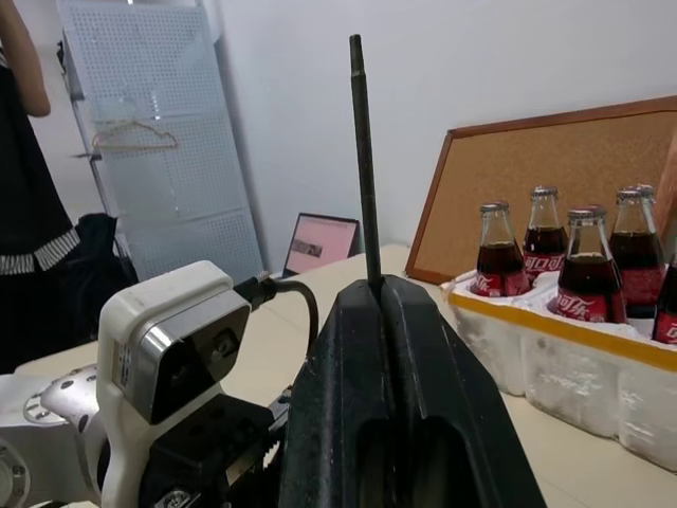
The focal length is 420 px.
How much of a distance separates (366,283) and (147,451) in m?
0.117

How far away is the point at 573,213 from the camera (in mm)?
345

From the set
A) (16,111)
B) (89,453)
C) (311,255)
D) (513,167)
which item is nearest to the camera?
(89,453)

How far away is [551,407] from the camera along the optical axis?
37.0 cm

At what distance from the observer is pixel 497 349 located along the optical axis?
40.4 cm

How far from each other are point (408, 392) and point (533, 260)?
0.438 metres

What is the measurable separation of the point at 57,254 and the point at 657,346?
3.705 feet

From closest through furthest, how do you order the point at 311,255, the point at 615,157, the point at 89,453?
1. the point at 89,453
2. the point at 615,157
3. the point at 311,255

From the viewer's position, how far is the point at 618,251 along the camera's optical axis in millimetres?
375

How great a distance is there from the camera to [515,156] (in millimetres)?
656

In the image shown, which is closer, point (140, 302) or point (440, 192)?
point (140, 302)

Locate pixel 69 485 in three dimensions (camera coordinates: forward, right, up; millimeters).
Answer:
(196, -129, -108)

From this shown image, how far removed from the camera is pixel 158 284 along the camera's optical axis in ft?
0.468

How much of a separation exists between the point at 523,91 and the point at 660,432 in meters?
0.566

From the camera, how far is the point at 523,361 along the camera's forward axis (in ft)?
1.253

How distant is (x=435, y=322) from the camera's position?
75 mm

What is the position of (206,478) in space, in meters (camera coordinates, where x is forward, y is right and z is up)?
(0.140, -0.045, -0.075)

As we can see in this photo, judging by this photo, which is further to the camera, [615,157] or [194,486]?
[615,157]

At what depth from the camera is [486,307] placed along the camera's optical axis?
1.316 feet

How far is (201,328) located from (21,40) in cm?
117.4

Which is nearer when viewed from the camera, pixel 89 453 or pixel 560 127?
pixel 89 453

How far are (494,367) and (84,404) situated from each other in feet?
1.175

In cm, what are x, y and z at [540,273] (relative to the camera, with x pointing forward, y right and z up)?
(44.5, 21.7, -1.7)
